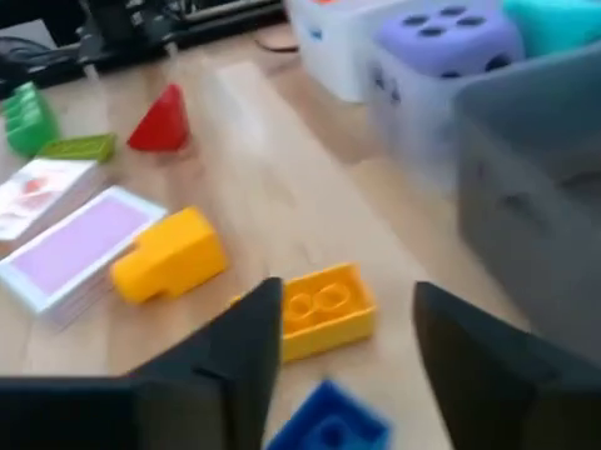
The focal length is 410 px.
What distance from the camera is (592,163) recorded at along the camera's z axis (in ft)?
0.82

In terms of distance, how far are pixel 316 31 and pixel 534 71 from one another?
21.7cm

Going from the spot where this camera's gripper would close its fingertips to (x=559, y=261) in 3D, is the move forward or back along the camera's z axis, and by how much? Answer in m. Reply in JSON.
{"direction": "forward", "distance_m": 0.041}

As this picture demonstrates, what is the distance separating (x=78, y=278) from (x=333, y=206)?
16.1 cm

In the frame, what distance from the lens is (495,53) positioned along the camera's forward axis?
0.24m

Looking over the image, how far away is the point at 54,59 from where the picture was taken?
0.55 metres

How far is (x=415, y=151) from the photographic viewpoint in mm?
263

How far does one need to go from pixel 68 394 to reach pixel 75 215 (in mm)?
283

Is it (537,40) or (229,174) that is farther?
(229,174)

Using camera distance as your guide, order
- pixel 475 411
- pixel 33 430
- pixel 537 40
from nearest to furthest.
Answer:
pixel 33 430 < pixel 475 411 < pixel 537 40

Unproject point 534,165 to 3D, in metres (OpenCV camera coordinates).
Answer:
(0.143, -0.036, 0.244)

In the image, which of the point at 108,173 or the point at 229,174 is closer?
the point at 229,174

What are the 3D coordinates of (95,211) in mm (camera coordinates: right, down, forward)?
(-140, -9, 284)

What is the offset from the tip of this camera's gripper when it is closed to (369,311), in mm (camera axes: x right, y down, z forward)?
(18, 20, 74)

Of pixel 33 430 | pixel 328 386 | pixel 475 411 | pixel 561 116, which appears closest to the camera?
pixel 33 430

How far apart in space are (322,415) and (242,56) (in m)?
0.47

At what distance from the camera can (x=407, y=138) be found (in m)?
0.26

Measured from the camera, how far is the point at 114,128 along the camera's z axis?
1.379ft

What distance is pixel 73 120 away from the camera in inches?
17.71

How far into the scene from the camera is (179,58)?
0.55 metres

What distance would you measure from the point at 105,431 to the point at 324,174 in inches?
10.84

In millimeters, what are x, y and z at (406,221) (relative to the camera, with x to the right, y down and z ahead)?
(66, -2, 254)

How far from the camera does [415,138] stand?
25.3 centimetres

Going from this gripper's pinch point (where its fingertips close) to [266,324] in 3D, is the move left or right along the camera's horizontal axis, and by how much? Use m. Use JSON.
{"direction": "left", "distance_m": 0.021}

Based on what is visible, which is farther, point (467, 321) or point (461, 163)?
point (461, 163)

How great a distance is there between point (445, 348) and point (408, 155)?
0.676 ft

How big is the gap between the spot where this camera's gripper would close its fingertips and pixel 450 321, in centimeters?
3.1
